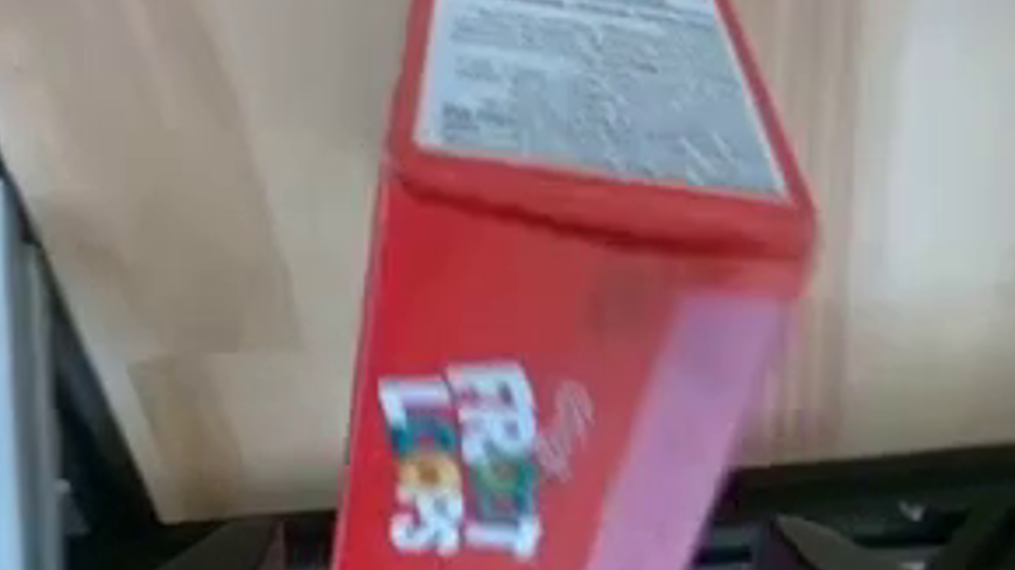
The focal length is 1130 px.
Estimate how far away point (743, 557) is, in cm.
30.0
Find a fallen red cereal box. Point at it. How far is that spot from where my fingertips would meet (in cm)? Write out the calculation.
Where the fingertips would meet: pixel (524, 568), depth ≈ 10.9 cm
Fallen red cereal box: pixel (565, 264), depth ≈ 11.3 cm
Ahead = object depth − fingertip depth = 11.3 − 10.9 = 0.4 cm
Right of the fingertips ≈ 0.5 cm
Down from the fingertips ≈ -3.0 cm
Distance = √(ahead² + right² + down²) = √(0.4² + 0.5² + (-3.0)²) = 3.1 cm
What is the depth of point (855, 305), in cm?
27.1
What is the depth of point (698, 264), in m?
0.112
